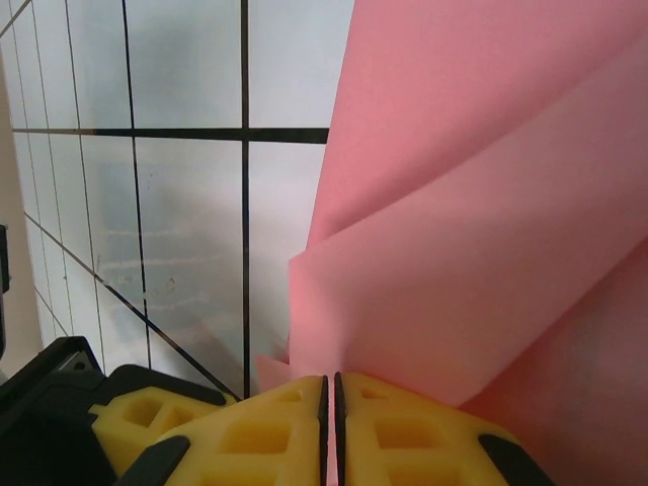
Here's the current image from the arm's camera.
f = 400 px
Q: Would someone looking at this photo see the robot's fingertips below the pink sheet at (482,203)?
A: yes
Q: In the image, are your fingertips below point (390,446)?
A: no
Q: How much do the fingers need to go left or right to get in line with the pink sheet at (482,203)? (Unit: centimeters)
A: 2.5 right
